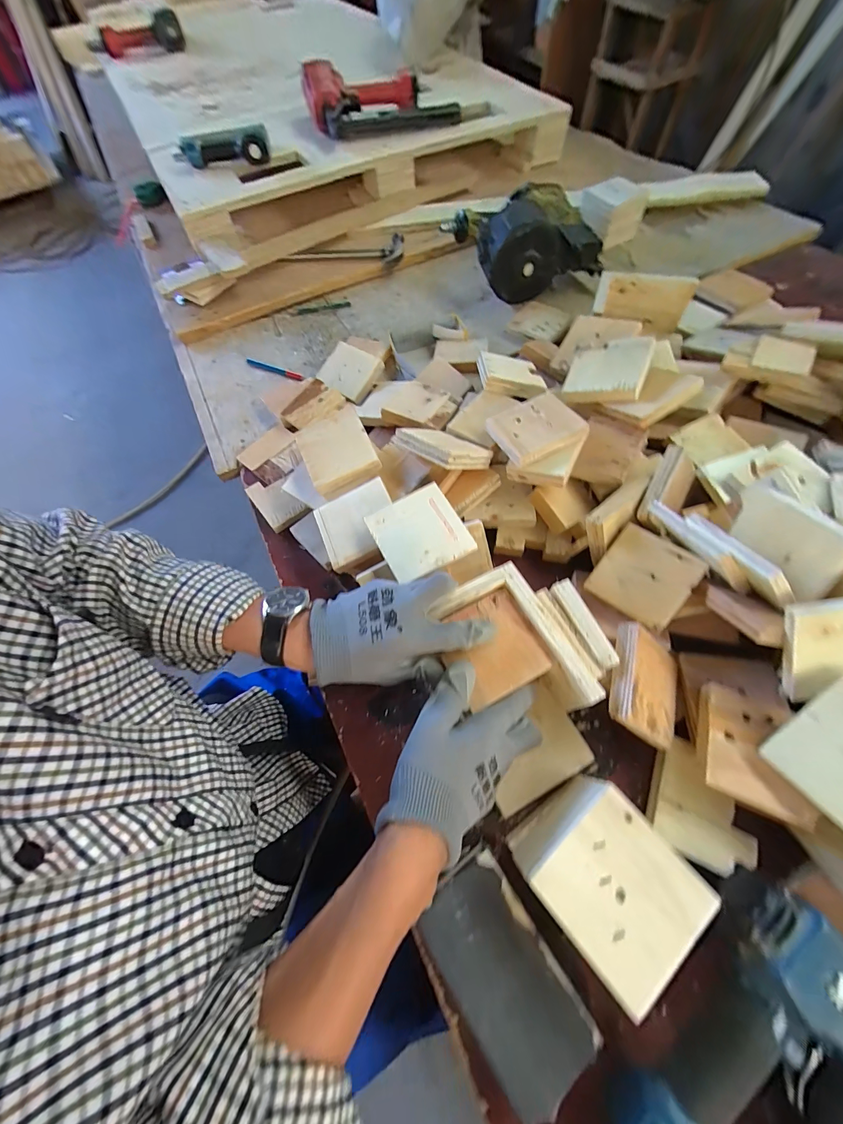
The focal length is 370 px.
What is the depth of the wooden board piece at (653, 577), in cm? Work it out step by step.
Edges: (606, 552), (685, 604)
Real size parallel to the image plane ≈ 9.8 cm
Size in the image = sqrt((685 - 606)^2 + (604 - 552)^2) = 95 px
Distance from the camera = focal length * real size / size in the image = 370 * 9.8 / 95 = 38.2 cm
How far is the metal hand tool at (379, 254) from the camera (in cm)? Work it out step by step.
Edges: (285, 260), (404, 238)
Real size parallel to the image plane ≈ 25.5 cm
Size in the image = sqrt((404 - 285)^2 + (260 - 238)^2) = 121 px
Distance from the camera = focal length * real size / size in the image = 370 * 25.5 / 121 = 78.0 cm
